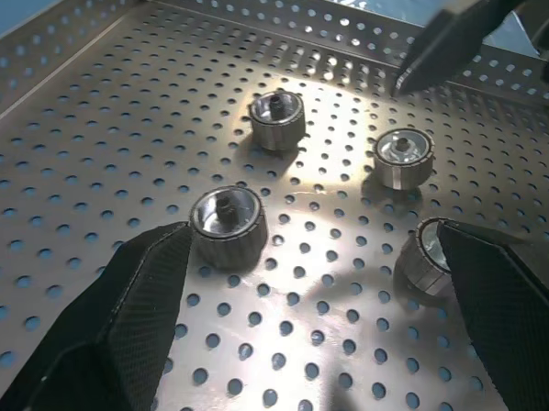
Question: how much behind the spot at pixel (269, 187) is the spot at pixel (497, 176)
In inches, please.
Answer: About 1.4 inches.

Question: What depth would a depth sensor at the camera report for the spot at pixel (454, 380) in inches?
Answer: About 6.3 inches.

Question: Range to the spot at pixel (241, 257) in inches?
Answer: About 6.7 inches.

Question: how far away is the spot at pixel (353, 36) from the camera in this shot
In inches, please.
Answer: About 12.6 inches.

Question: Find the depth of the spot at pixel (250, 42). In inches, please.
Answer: About 12.4 inches.

